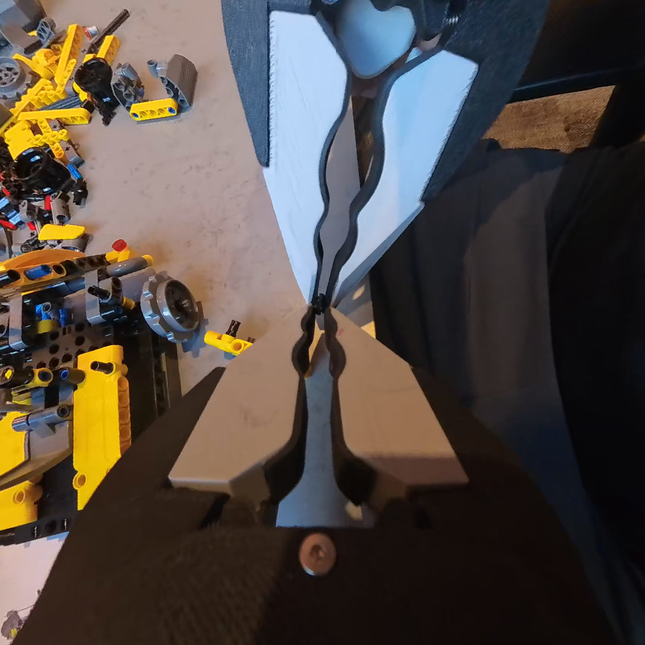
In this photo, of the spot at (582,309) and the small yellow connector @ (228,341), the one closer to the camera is the small yellow connector @ (228,341).
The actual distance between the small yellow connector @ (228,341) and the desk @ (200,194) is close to 13 cm.
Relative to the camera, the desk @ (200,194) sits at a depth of 23 cm.
